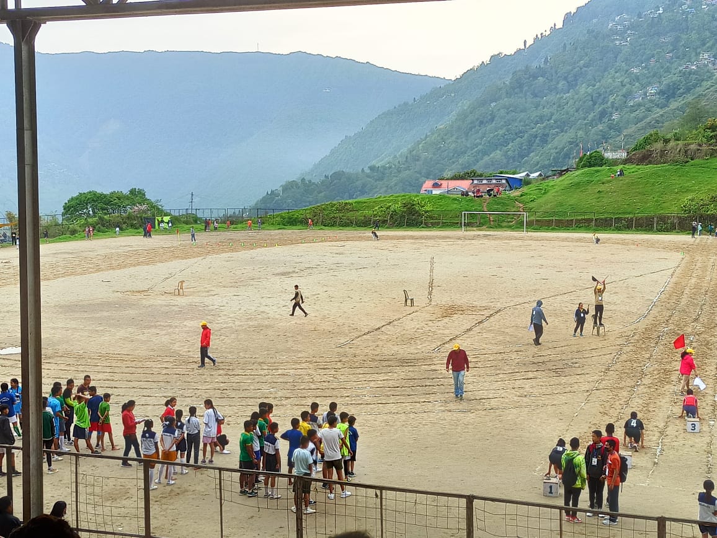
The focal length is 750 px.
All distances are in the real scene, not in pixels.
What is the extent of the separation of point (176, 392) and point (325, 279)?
19307 millimetres

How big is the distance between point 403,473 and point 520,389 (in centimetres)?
594

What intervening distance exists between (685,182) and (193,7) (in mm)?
79823

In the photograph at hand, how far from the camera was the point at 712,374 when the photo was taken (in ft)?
62.0

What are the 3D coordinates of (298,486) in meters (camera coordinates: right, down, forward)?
(-0.69, 2.50, 8.57)

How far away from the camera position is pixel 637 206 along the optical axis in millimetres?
74750

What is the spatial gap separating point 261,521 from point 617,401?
930 cm

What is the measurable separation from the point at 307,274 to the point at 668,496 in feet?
91.9

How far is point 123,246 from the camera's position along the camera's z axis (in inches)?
2127

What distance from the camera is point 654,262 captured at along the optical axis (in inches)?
1641

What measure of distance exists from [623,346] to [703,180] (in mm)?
64650

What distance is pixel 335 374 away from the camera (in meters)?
19.2

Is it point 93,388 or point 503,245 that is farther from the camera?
point 503,245

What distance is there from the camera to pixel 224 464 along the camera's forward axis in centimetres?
1318

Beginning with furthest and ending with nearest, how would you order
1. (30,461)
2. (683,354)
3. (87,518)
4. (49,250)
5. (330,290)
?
(49,250) > (330,290) > (683,354) > (87,518) > (30,461)

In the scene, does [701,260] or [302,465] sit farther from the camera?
[701,260]

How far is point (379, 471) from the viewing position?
1286 cm

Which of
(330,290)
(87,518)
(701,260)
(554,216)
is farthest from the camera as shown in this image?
(554,216)

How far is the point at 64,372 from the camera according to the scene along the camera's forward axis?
63.6 ft

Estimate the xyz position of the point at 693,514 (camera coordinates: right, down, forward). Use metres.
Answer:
(4.85, 3.55, 10.82)

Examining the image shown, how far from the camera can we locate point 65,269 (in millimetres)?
41375

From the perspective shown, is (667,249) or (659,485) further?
(667,249)

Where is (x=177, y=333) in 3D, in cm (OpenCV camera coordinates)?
(-595, 213, 2452)
